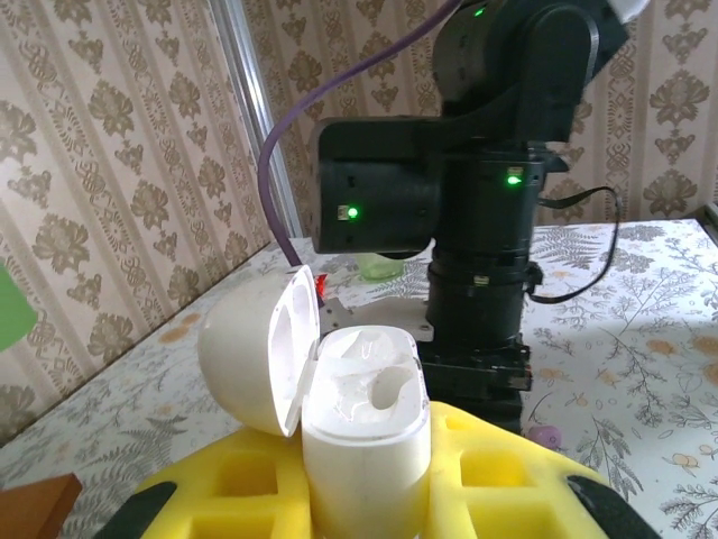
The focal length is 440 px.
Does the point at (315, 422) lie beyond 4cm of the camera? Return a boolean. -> True
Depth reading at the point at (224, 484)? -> 6.7cm
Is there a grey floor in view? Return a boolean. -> False
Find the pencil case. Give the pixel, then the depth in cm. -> Pencil case not visible
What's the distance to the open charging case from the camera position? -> 6.5cm
